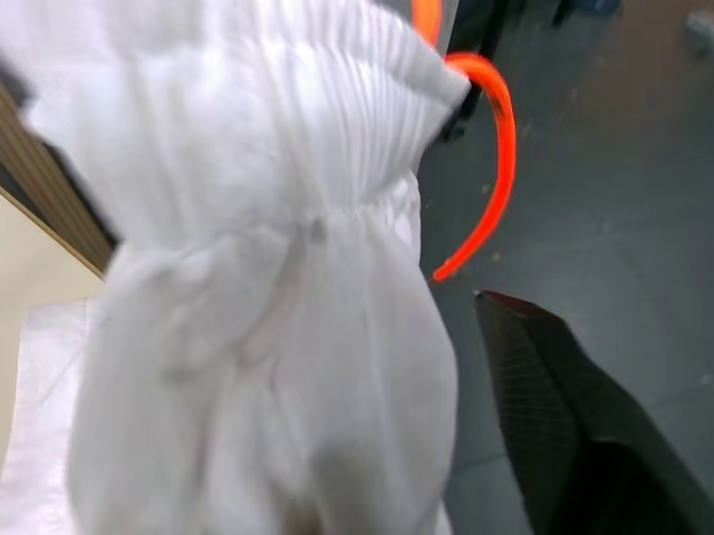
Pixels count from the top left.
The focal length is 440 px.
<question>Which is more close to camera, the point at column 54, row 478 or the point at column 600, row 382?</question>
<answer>The point at column 600, row 382.</answer>
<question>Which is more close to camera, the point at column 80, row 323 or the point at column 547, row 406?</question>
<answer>The point at column 547, row 406.</answer>
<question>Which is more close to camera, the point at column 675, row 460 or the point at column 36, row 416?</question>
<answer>The point at column 675, row 460.</answer>
